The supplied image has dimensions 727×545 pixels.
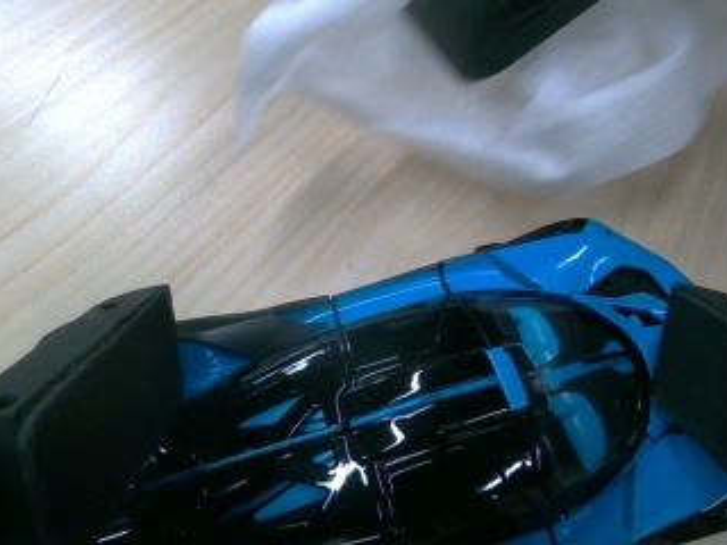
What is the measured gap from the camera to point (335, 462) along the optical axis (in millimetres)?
80

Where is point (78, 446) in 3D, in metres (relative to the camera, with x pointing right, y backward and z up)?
(-0.034, -0.058, -0.021)

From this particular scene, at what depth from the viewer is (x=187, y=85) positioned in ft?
0.56

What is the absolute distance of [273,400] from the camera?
0.09 meters

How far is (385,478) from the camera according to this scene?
7.8 centimetres

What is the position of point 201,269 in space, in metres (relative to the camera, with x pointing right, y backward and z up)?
(-0.045, -0.136, 0.001)

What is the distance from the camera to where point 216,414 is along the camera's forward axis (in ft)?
0.26

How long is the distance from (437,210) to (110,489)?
0.11 m

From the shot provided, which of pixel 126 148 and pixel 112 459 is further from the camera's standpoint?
pixel 126 148

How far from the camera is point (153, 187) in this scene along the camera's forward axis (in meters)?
0.15

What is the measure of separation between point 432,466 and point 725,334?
0.05m

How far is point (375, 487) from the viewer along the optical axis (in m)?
0.08

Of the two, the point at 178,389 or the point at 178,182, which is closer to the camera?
the point at 178,389

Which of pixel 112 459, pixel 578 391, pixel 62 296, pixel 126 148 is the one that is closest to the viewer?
pixel 112 459

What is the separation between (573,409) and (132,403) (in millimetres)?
73

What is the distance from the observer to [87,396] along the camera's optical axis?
61mm

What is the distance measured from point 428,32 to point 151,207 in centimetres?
9.2
